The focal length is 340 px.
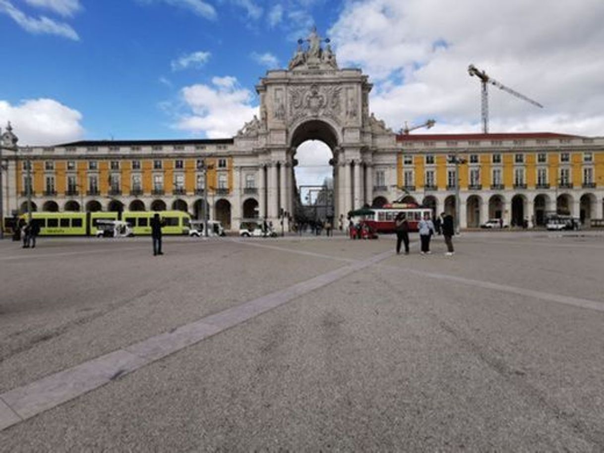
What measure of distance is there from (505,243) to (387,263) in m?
13.3

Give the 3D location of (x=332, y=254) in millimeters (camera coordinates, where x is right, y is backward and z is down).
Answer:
(1286, -14469, 1182)

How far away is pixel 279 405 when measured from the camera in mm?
2572

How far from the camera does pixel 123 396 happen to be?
2.72 m

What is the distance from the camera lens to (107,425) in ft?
7.69

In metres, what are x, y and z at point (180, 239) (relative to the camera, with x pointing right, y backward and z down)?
(-11.44, -32.38, 1.19)

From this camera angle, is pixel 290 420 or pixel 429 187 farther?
pixel 429 187

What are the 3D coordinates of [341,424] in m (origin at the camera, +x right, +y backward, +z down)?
(0.27, -2.34, 1.35)

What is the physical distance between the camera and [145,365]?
3.30 metres

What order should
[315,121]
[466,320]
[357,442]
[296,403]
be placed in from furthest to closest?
[315,121] → [466,320] → [296,403] → [357,442]

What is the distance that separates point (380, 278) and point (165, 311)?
4.88 m

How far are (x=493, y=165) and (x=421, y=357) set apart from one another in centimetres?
6321

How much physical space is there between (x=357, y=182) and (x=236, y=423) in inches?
2057

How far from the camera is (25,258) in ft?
43.7

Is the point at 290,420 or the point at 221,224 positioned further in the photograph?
the point at 221,224

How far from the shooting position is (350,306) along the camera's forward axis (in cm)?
555

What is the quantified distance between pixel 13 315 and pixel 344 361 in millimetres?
5015

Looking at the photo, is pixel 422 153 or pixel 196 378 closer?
pixel 196 378

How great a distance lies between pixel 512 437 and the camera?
218 centimetres

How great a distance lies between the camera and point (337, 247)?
1867 cm

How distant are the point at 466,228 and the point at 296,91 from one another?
35.1m

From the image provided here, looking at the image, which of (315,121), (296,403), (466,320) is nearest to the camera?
(296,403)

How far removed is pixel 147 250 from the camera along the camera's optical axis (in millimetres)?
17172
